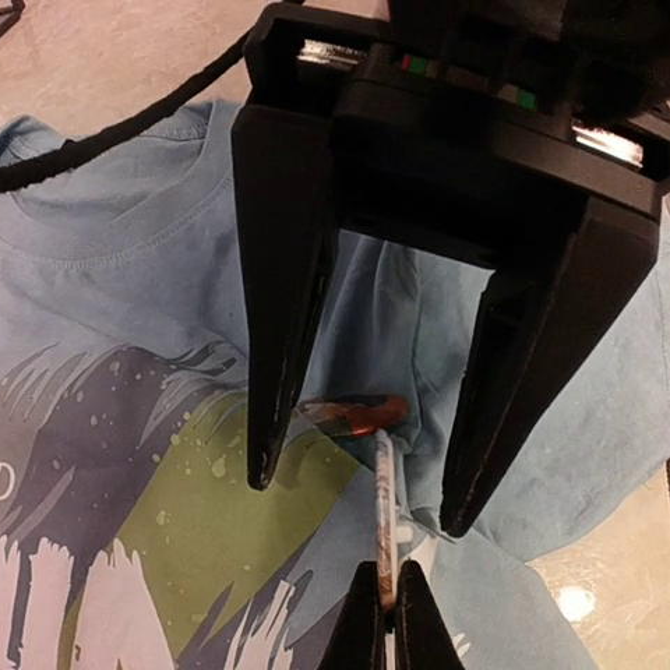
Tell me how far the end effector's fingertips are from the clothing at 105,536. (in centimeters) Answer: Approx. 11.6 centimetres
